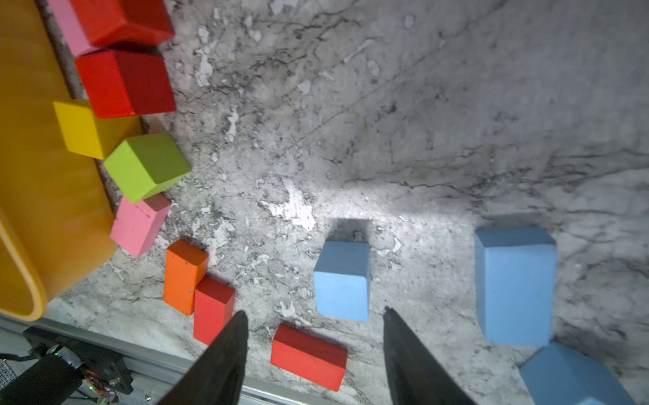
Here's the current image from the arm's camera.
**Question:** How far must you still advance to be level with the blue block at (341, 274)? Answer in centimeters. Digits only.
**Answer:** 2.9

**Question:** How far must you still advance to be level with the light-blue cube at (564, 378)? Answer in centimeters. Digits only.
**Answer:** 0.7

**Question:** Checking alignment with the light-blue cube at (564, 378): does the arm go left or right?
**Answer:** right

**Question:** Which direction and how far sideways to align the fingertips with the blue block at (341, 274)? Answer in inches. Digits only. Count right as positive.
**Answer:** +0.5

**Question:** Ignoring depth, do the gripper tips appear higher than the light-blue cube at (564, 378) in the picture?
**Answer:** yes

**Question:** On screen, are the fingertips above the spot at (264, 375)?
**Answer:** yes

